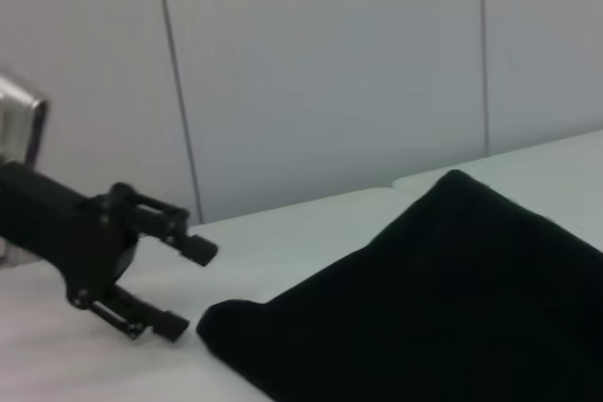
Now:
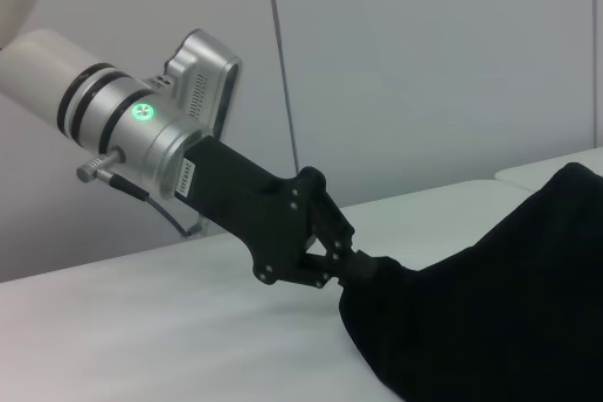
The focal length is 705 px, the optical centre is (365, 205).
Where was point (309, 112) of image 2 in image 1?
[204, 121]
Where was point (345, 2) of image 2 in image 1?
[239, 11]
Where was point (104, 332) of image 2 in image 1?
out of view
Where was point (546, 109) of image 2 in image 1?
[440, 117]
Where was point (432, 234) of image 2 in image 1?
[328, 240]
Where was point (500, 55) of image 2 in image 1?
[395, 65]
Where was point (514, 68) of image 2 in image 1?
[409, 78]
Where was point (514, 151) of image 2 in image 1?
[411, 158]
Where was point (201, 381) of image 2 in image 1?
[82, 397]
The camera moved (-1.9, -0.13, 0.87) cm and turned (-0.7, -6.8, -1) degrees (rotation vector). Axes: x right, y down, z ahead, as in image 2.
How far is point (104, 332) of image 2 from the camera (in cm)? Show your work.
In image 1: out of view, so can't triangulate
Estimated depth ≈ 53.4 cm
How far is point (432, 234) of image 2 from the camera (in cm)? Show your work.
In image 1: (328, 240)
Lens distortion: small
Without the rotation = (328, 240) rotated by (0.7, 6.8, 1) degrees = (411, 231)
Disparity in x = 411 - 432 = -21 px
Pixels from centre = 411 - 365 = 46 px
Depth = (focal length * move right - pixels from centre * move ahead) / disparity = (705 * (-1.9) - 46 * 0.87) / (-21) = (-1339.5 - 40.02) / (-21) = -1379.52 / (-21) = 65.7 cm
